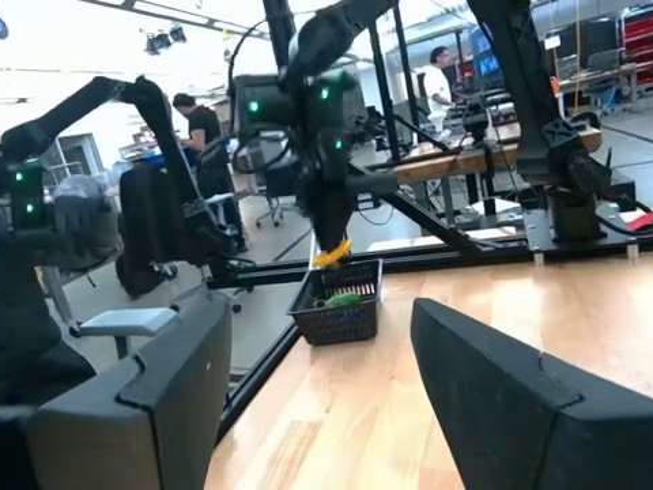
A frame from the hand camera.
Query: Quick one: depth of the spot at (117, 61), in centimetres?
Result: 433.0 cm
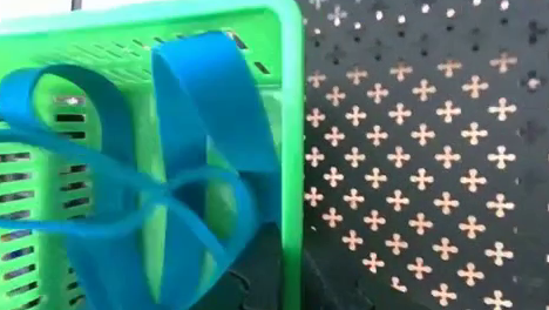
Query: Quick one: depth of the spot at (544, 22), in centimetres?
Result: 12.5 cm
